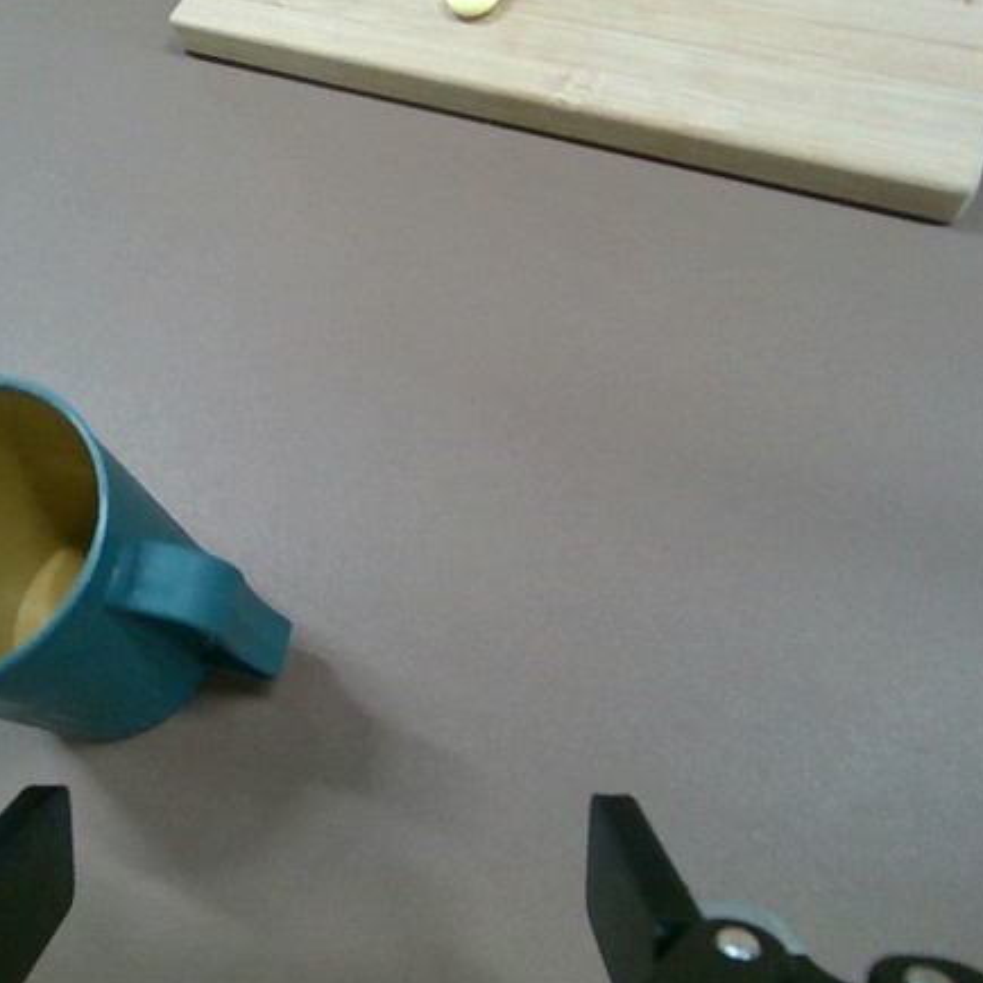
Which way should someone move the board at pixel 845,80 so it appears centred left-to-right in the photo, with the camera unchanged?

left

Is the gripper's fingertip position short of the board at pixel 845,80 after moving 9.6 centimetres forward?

yes

